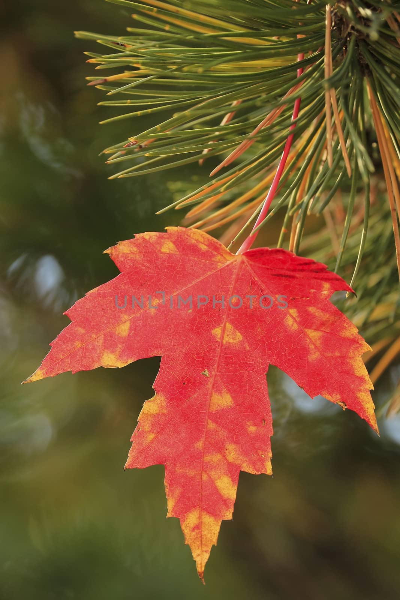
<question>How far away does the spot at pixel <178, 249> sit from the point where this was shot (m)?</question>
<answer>Roughly 0.146 m from the viewpoint.</answer>
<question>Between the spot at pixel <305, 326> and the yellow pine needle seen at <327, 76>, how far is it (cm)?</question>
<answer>Estimated: 6.2 cm.</answer>
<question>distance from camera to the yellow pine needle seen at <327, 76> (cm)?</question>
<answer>13.6 cm.</answer>
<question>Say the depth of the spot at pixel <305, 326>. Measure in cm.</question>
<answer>Depth: 14.0 cm.</answer>
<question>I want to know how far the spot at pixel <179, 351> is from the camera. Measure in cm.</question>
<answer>Maybe 14.6 cm.</answer>
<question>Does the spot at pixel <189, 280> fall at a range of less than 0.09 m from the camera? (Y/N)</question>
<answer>N</answer>
